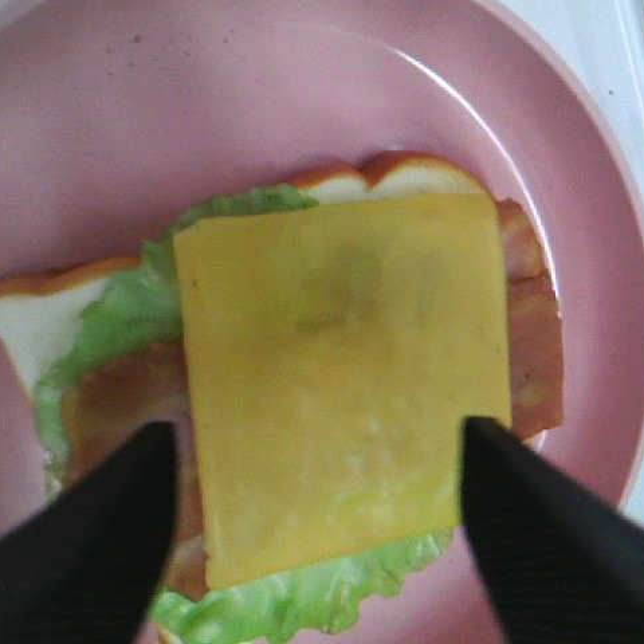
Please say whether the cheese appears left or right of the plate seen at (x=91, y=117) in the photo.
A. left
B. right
B.
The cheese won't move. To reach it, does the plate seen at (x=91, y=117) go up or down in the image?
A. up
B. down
B.
